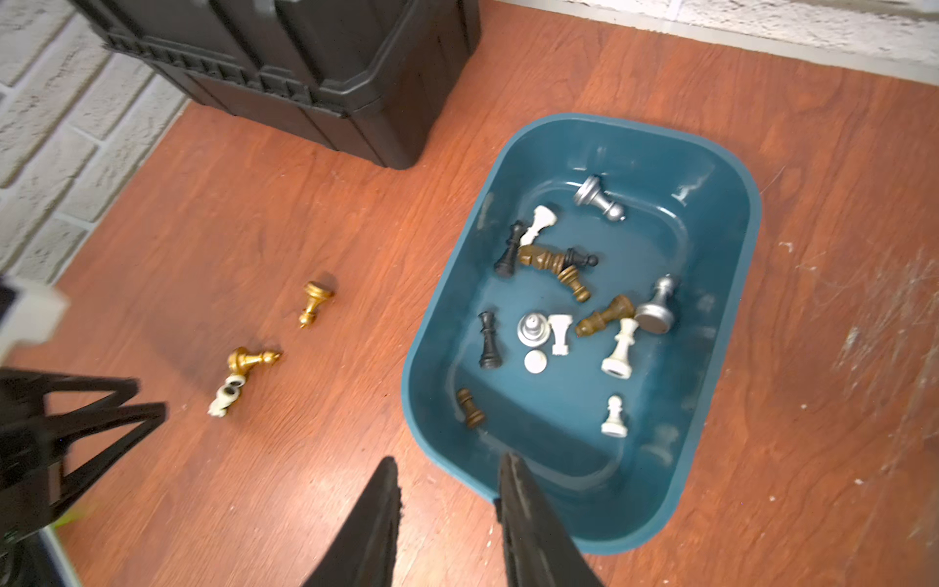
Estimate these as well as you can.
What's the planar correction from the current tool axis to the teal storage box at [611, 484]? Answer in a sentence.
Before approaching the teal storage box at [611, 484], the arm must first move 10.3 centimetres to the right and 12.0 centimetres down.
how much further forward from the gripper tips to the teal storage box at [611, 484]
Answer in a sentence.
The forward offset of the teal storage box at [611, 484] from the gripper's fingertips along the approach axis is 8.2 centimetres.
